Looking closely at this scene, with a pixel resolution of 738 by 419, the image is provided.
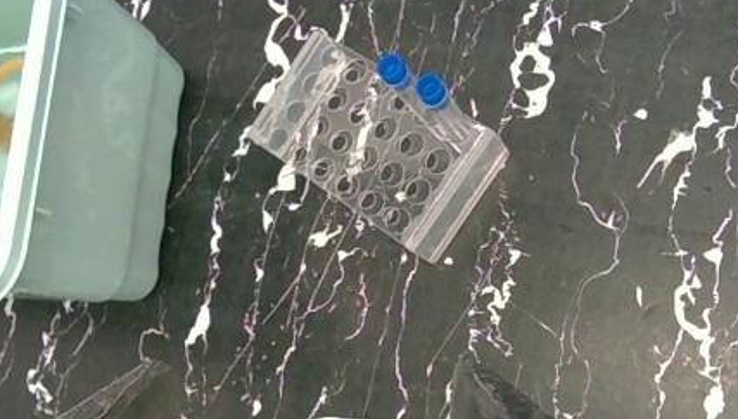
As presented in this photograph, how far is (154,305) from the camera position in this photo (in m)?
0.50

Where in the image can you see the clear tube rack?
[375,170]

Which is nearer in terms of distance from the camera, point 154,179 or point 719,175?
point 719,175

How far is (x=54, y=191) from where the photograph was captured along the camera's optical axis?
39.6cm

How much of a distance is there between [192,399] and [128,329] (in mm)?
73

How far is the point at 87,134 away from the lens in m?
0.42

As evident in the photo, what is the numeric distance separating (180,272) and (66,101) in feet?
0.45

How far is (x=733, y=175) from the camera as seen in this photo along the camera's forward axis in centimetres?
37.3

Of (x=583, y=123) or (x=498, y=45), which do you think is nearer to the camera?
(x=583, y=123)

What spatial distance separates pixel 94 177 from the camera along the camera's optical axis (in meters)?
0.43

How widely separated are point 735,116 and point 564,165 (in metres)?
0.09

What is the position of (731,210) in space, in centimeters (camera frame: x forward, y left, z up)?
(36.9, -17.6, -0.1)

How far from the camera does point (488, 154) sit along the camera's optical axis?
40.8 centimetres

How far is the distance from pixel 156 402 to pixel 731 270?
1.029 feet

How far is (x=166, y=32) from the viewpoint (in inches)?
21.69

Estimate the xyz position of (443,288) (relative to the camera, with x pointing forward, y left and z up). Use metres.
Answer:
(0.418, -0.041, -0.044)

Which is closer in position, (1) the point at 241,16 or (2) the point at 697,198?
(2) the point at 697,198

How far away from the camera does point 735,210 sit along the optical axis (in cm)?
36.9
